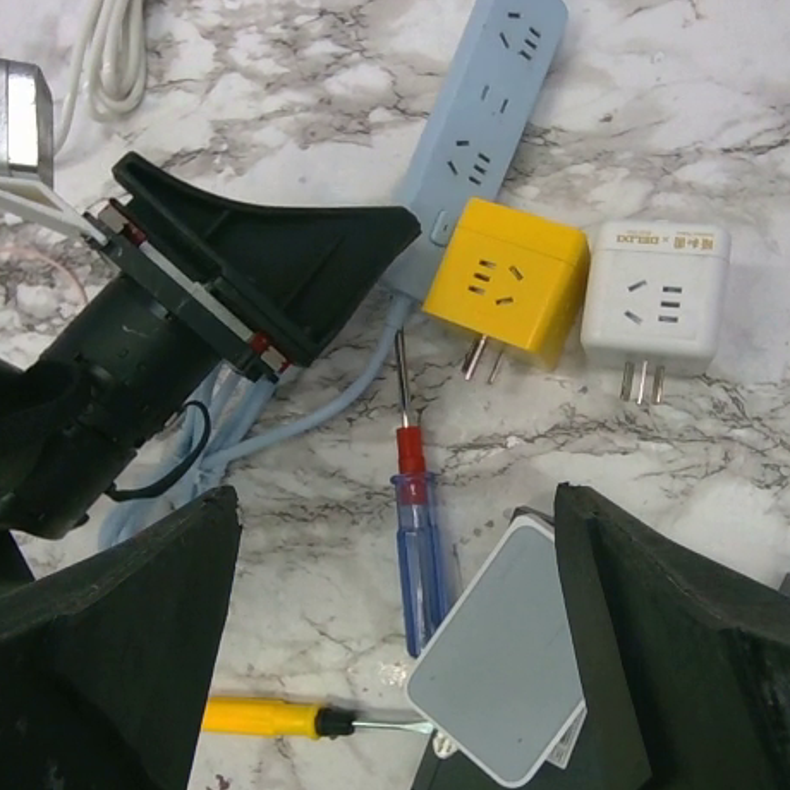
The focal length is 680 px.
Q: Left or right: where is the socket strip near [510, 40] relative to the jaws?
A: right
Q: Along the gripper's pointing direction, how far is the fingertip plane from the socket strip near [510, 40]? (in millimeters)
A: 289
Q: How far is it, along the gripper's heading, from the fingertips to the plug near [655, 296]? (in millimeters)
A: 140
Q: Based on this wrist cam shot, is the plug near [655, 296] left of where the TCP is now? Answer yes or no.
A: No.
